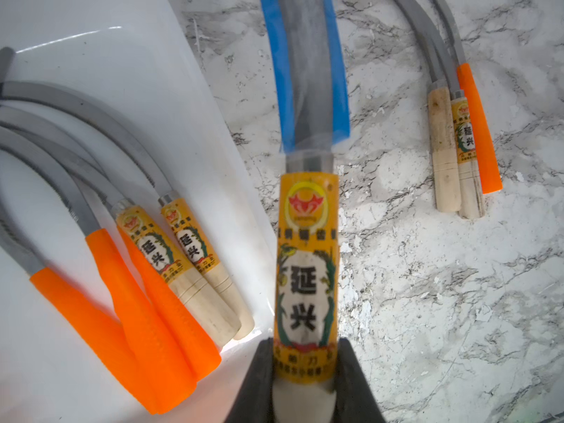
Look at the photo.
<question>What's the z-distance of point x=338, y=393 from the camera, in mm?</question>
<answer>Point x=338, y=393 sits about 62 mm away.</answer>
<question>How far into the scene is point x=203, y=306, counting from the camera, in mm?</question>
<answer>I'd say 189 mm.</answer>
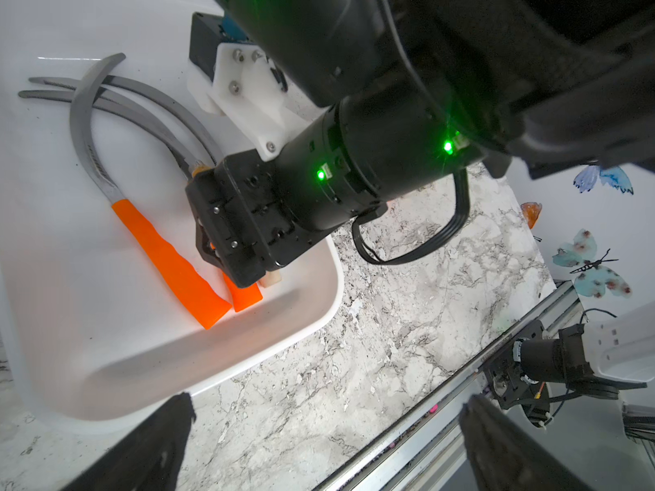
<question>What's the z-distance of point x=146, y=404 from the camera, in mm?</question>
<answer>Point x=146, y=404 sits about 195 mm away.</answer>
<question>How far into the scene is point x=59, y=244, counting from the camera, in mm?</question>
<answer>I'd say 238 mm.</answer>
